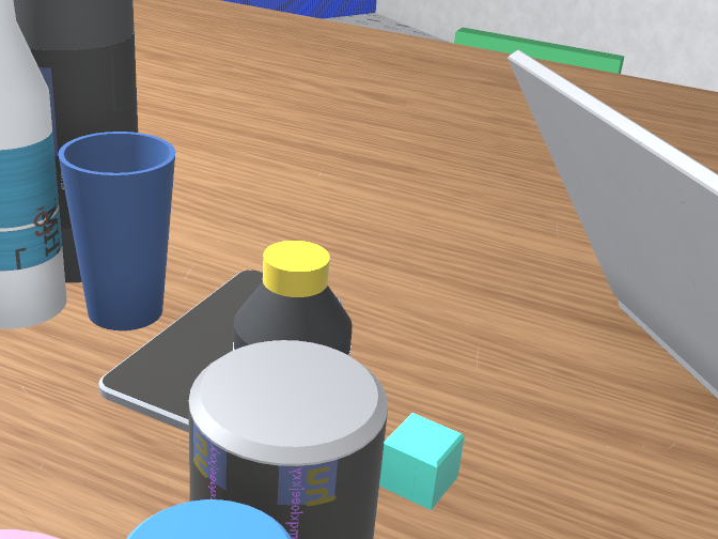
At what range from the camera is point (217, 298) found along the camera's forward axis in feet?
1.970

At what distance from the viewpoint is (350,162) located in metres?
0.837

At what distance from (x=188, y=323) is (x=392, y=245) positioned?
0.189 meters

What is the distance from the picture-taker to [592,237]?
1.985ft

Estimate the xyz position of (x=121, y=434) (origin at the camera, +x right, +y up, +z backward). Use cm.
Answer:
(-12.3, -8.6, -49.0)

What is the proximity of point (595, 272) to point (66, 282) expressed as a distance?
0.369m

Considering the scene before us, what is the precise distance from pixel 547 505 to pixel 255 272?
25.8cm

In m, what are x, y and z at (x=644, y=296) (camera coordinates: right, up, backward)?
(0.172, -0.016, -0.576)

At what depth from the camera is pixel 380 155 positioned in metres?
0.855

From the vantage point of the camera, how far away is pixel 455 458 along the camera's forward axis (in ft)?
1.530

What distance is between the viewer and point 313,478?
1.072 ft

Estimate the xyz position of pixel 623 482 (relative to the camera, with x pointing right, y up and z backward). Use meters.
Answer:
(0.135, -0.109, -0.489)

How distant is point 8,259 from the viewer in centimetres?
54.5

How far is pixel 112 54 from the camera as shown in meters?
0.566

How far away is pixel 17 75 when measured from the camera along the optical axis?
1.665 ft
